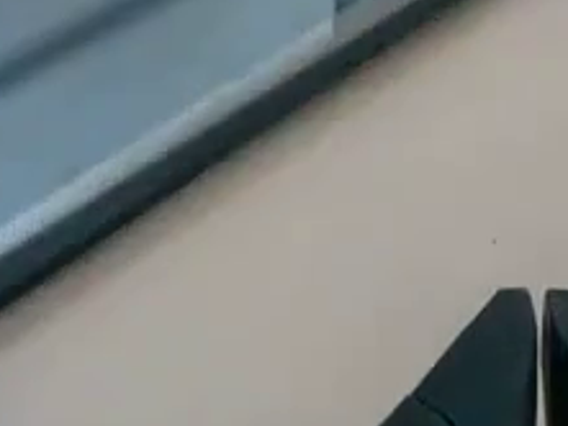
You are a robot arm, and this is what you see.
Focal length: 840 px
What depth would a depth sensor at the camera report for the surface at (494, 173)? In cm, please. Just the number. 45.8
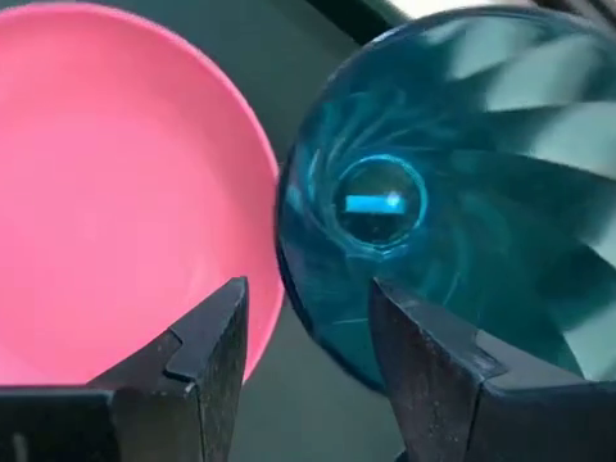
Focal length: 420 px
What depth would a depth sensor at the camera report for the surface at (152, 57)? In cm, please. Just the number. 21.8
